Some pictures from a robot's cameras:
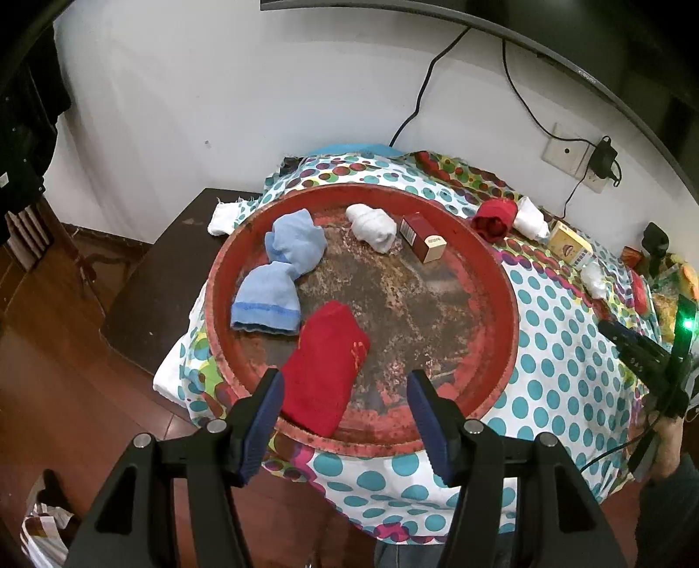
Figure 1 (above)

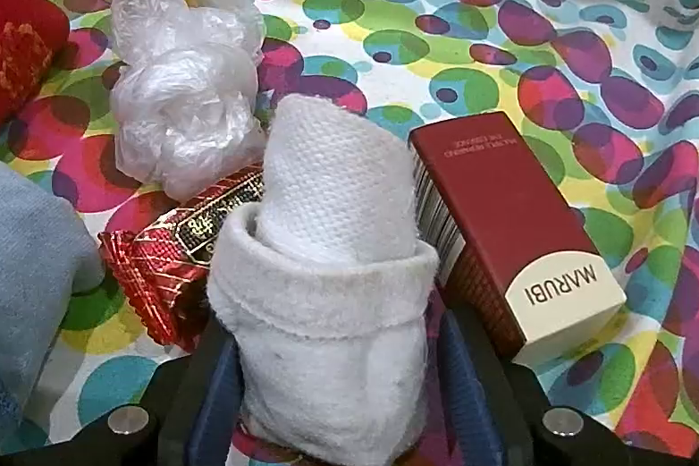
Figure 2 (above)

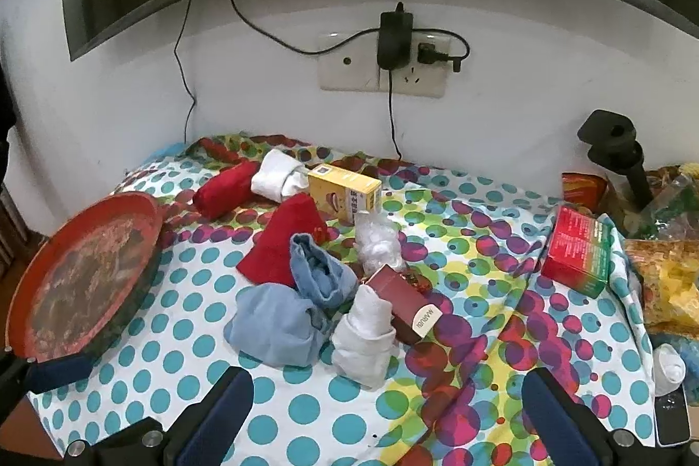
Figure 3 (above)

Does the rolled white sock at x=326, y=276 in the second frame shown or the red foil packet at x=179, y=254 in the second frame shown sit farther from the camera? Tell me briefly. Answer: Farther: the red foil packet
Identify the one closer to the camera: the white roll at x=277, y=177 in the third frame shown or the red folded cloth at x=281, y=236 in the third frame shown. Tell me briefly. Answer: That's the red folded cloth.
